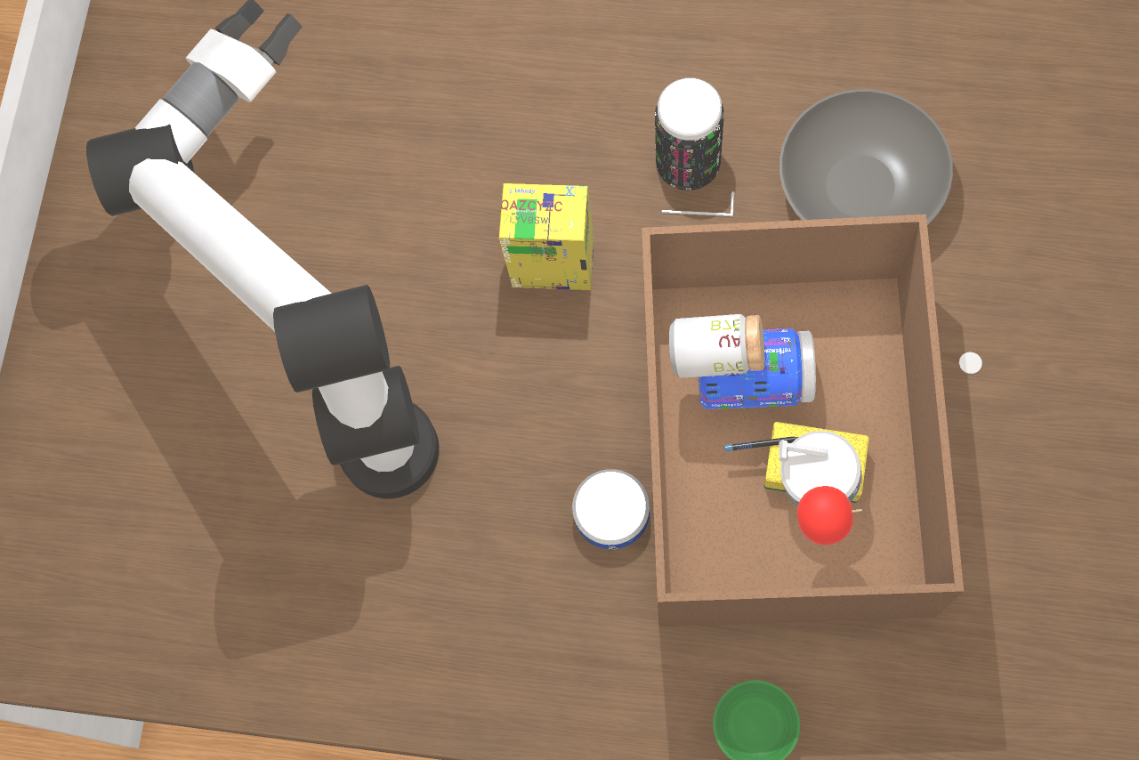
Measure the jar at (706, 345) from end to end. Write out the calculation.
Real span: about 9.9 cm
Opposite edges: (669, 348), (763, 342)
Apparent span = sqrt((763 - 669)^2 + (348 - 342)^2) = 94 px
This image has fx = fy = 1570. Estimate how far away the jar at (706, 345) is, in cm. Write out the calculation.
Distance from the camera = focal length * real span / apparent span = 1570 * 9.9 / 94 = 165.4 cm
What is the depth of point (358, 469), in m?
1.752
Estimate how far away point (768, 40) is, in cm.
191.6
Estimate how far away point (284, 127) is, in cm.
192.2
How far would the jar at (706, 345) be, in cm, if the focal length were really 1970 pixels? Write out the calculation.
Distance from the camera = focal length * real span / apparent span = 1970 * 9.9 / 94 = 207.5 cm
